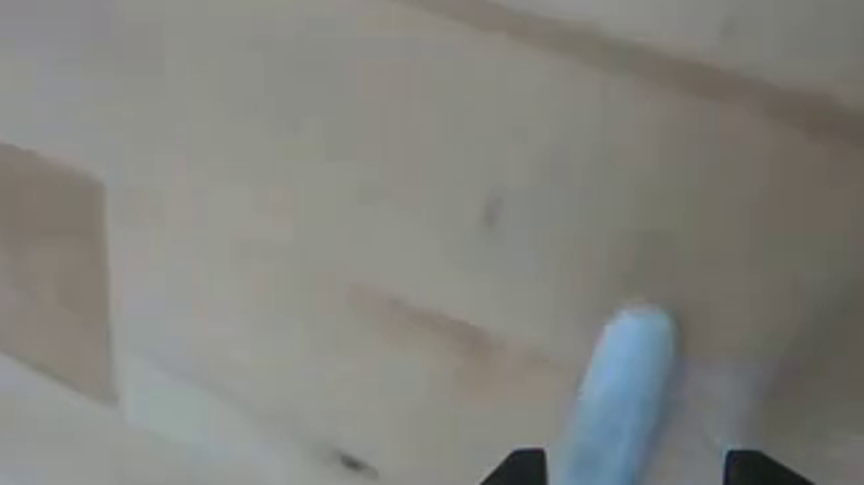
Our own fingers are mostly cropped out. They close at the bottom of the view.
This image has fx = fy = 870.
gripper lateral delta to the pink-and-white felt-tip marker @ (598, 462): 0.2 inches left
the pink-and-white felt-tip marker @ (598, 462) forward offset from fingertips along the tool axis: 0.2 inches
